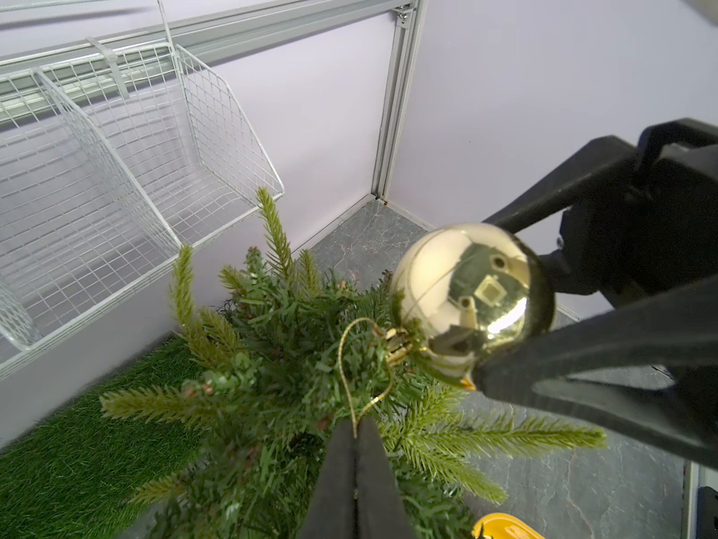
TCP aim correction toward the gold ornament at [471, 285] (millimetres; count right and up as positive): (37, 42)
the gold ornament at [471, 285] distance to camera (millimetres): 91
